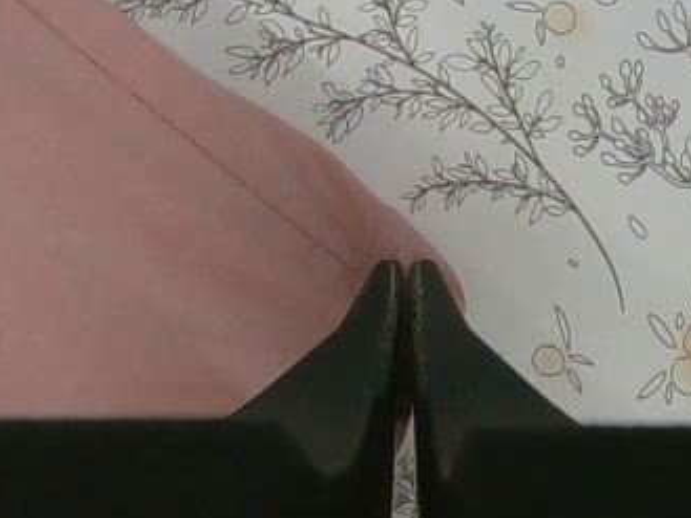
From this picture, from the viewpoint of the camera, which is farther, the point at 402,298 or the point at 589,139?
the point at 589,139

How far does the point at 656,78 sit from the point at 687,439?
198 mm

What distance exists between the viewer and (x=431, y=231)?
0.212 meters

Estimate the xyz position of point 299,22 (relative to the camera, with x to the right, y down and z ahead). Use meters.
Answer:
(-0.012, -0.062, 0.211)

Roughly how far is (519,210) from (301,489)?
176 millimetres

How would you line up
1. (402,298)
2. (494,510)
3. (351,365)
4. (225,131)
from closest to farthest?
(494,510), (351,365), (402,298), (225,131)

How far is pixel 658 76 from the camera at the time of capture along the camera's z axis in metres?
0.211

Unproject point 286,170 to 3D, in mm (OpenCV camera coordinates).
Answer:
(-14, -21, 198)

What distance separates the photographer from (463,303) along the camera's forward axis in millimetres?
212

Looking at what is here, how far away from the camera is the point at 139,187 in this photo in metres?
0.201

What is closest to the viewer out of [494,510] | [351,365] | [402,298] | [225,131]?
[494,510]

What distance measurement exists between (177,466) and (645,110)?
20.2 centimetres

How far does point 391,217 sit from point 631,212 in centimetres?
6.4

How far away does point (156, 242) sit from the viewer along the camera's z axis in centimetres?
20.1

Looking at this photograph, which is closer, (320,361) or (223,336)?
(320,361)

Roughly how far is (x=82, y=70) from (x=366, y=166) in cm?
7.3

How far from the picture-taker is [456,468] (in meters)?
0.042

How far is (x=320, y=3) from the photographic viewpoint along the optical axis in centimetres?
21.1

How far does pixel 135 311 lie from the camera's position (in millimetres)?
203

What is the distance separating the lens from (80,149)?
7.95 inches

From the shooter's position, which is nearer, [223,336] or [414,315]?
[414,315]

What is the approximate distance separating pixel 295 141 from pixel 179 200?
0.101 ft

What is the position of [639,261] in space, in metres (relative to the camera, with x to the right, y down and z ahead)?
(0.077, 0.001, 0.212)
